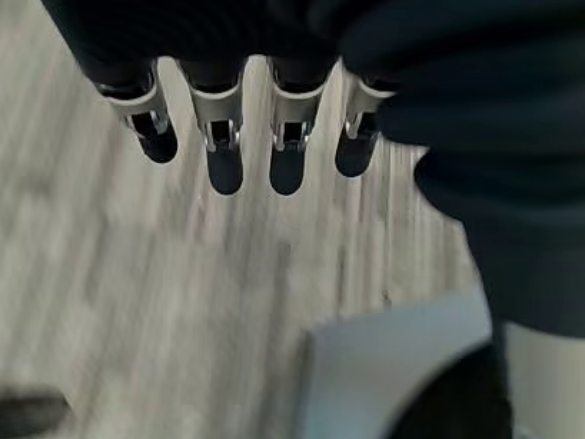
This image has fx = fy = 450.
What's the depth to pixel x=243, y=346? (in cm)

About 64.9 cm.

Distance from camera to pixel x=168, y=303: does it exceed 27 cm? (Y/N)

Y.

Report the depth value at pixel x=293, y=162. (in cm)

About 17.6 cm.

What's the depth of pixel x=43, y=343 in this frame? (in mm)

About 527 mm.

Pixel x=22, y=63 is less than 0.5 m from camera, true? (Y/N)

N.

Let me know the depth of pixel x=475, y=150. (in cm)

About 6.3 cm.

